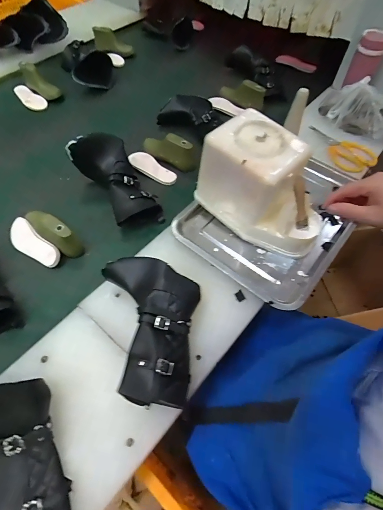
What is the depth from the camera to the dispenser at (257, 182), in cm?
53.9
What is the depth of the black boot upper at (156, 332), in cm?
44.4
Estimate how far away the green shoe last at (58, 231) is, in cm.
60.1
